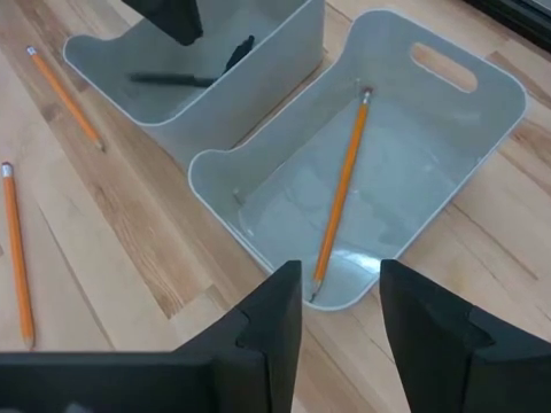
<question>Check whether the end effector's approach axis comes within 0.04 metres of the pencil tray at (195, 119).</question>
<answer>Nope.</answer>
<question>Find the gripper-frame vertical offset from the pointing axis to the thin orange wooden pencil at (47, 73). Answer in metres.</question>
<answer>Up 0.05 metres.</answer>
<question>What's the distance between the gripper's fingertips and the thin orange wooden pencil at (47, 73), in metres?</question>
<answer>Approx. 0.44 metres.</answer>
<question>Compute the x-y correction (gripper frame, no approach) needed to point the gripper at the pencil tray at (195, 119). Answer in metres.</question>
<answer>Left 0.09 metres, up 0.02 metres.</answer>
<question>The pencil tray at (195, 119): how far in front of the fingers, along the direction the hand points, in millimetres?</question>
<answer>Approx. 182 millimetres.</answer>
